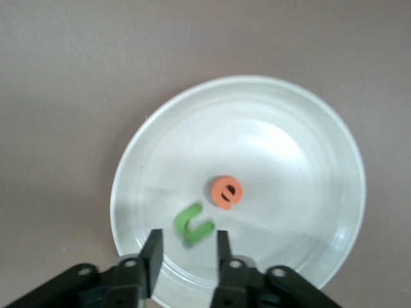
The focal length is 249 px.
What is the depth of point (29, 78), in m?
0.18
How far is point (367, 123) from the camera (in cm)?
21.8
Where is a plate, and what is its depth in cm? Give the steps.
Position in the image: (289, 127)
Edges: (109, 210), (363, 168)
Size in pixels = √((363 − 109)² + (210 − 168)²) = 257 px
Physical size ≈ 19.4 cm
Distance = focal length × physical size / size in pixels = 249 × 19.4 / 257 = 18.8 cm
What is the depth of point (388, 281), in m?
0.24
